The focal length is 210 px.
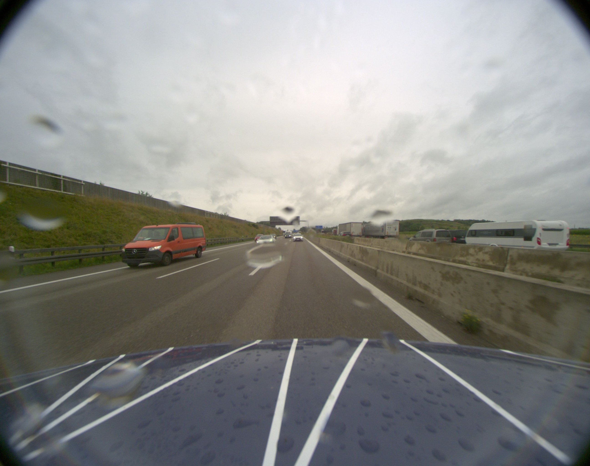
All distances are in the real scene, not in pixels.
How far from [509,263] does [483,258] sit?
915mm

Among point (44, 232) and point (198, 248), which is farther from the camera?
point (44, 232)

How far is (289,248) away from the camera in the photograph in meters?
21.9

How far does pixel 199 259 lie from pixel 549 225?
78.5 ft

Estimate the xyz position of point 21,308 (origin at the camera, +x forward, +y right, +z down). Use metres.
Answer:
(5.28, -7.01, 1.86)

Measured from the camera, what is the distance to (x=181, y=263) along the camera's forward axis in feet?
41.8

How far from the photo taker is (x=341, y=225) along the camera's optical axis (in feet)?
190

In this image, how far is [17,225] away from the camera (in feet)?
47.5

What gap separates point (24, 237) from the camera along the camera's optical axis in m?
13.7

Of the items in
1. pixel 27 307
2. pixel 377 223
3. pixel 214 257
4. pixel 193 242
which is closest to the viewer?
pixel 27 307

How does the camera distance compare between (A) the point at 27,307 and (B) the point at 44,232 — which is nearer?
(A) the point at 27,307

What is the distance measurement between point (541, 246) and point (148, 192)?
5515cm

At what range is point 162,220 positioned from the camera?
104ft

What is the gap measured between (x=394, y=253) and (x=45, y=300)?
15976 mm

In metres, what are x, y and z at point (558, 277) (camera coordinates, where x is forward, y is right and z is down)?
(5.13, 6.50, 1.03)

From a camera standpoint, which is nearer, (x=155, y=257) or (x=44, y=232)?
(x=155, y=257)

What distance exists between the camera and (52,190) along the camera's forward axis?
21100mm

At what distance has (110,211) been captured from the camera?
79.9 feet

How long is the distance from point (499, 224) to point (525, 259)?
1542 cm

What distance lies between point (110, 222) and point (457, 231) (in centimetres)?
3388

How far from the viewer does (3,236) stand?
13060 millimetres

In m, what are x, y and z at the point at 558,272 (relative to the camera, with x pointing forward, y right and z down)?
(5.17, 6.56, 0.93)

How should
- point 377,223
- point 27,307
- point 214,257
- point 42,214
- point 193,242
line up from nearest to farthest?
point 27,307 < point 193,242 < point 214,257 < point 42,214 < point 377,223
